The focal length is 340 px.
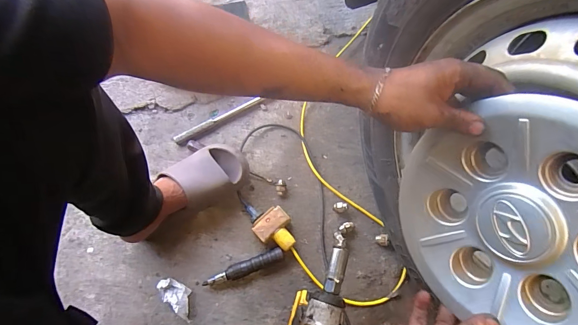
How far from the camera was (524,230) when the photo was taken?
32.7 centimetres

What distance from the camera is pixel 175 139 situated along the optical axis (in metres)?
0.797

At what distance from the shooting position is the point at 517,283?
0.344 m

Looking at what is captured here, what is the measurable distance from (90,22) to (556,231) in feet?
1.407

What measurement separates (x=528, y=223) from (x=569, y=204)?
3.8cm

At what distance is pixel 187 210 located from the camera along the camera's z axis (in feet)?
2.458

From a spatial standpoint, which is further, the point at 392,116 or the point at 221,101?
the point at 221,101

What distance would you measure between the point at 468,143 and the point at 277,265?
1.612ft

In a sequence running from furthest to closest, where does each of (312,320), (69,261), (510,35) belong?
(69,261), (312,320), (510,35)

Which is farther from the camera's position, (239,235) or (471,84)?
(239,235)

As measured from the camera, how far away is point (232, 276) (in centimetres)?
69.3

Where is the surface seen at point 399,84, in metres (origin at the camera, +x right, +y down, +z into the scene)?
(0.107, -0.076, 0.329)

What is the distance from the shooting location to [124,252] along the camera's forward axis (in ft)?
2.361

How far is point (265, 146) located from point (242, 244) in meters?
0.232

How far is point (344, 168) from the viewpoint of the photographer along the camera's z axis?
0.791m

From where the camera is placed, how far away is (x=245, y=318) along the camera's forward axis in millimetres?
685

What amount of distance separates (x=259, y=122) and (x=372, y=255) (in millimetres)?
400

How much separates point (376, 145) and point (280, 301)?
37.3 centimetres

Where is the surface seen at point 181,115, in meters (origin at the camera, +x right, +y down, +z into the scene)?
(-0.264, -0.114, 0.826)

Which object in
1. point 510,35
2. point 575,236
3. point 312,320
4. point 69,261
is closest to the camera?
point 575,236

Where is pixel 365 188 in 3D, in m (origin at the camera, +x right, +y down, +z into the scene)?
(0.177, 0.060, 0.777)

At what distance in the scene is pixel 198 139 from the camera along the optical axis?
80.0 cm

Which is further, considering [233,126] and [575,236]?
[233,126]
